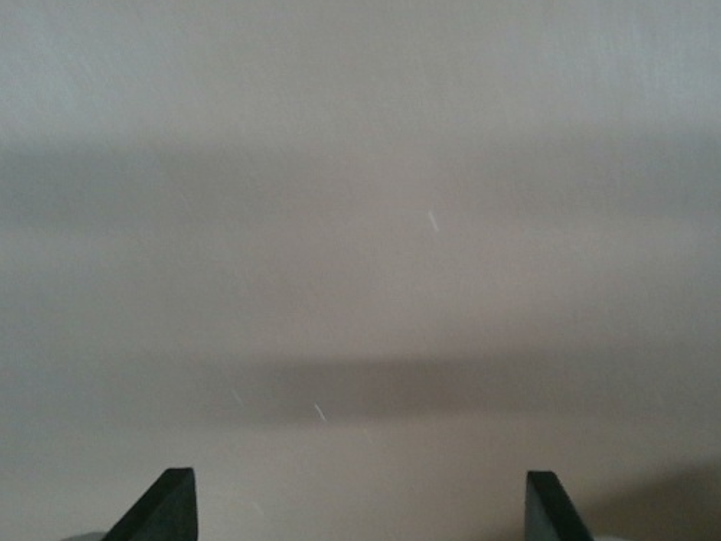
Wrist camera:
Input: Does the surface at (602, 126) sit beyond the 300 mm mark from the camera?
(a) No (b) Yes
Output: a
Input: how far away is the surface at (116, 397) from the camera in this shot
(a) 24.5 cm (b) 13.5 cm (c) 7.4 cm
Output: a
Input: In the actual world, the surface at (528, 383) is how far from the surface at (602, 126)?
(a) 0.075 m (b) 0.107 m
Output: b
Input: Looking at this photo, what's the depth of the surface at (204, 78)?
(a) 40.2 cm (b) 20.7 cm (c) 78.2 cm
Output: b
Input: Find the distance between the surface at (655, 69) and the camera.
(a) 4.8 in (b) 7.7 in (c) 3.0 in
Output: b
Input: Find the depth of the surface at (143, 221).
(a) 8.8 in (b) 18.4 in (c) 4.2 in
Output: a
